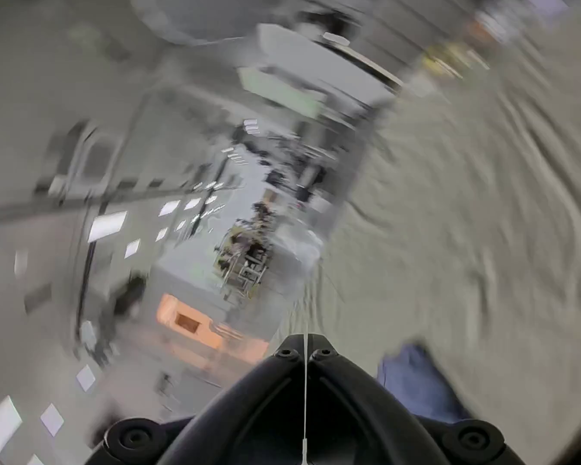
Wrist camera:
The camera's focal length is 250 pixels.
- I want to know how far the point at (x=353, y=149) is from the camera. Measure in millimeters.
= 3176
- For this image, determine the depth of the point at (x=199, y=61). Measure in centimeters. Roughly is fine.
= 532
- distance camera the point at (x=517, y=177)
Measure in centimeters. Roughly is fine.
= 31
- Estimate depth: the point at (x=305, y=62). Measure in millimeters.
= 2920
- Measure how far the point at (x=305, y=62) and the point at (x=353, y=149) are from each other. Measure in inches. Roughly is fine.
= 57
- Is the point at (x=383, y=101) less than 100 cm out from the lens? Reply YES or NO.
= NO.
